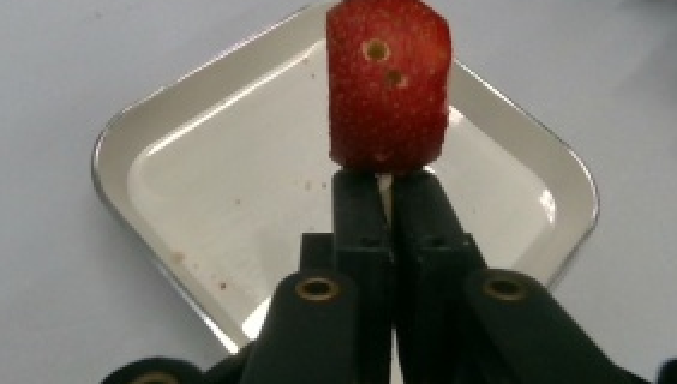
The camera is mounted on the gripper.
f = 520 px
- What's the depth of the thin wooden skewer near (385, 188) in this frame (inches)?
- 3.7in
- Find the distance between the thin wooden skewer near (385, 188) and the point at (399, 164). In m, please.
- 0.005m
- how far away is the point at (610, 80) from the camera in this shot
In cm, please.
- 26.8cm
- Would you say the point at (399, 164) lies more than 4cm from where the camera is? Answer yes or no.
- yes
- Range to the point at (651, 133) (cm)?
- 25.3cm
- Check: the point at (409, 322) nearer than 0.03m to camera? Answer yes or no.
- no
